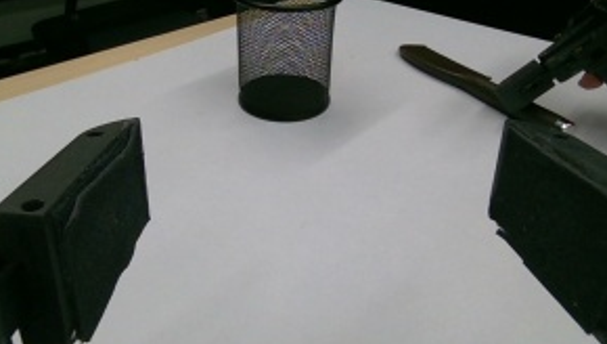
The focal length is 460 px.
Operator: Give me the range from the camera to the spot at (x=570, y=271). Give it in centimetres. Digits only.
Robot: 8.7
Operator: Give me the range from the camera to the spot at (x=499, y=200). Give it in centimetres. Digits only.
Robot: 10.6
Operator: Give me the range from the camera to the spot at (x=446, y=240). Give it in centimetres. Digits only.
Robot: 28.1
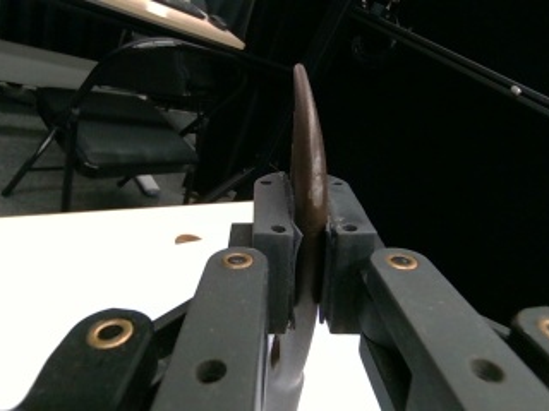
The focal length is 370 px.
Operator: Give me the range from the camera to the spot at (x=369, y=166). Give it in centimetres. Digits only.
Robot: 131.1
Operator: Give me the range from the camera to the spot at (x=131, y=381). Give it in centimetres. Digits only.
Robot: 5.0
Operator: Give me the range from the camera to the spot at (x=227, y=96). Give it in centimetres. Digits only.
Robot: 113.8
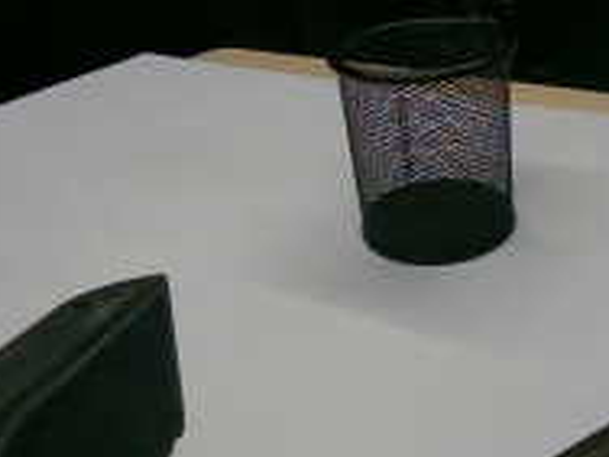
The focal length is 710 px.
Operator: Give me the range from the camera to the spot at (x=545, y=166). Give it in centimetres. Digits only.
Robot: 41.2
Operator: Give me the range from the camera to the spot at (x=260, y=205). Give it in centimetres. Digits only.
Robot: 42.9
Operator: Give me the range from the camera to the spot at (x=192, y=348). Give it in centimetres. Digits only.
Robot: 32.2
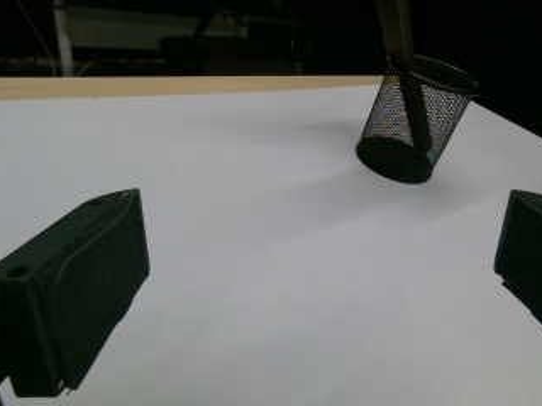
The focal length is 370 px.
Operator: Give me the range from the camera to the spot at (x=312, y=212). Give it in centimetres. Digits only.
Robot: 28.8
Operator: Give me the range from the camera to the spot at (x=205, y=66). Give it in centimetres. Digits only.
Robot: 110.2
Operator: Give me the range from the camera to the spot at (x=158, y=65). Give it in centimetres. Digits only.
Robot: 196.1
